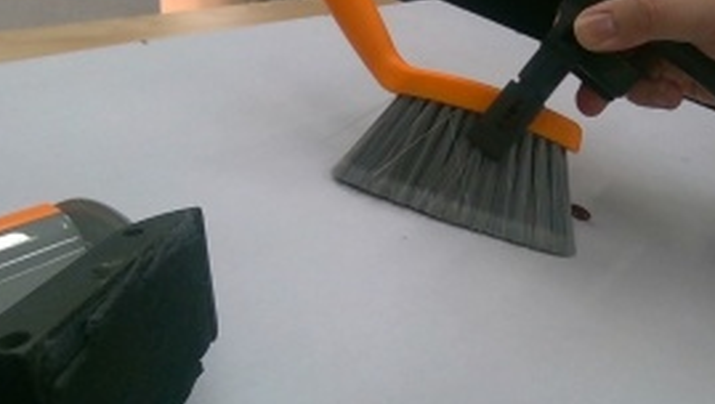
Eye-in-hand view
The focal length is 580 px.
**I'm trying to tell which is farther from the camera, the point at (705, 126) or the point at (9, 19).**
The point at (9, 19).

**How much is the distance from the point at (9, 19) to the point at (107, 89)? Measure in centimetres. Round it.**
134 cm.

**From the point at (384, 280), how far is the point at (705, 126)? Measure in centimetres. Round it.**
42 cm.

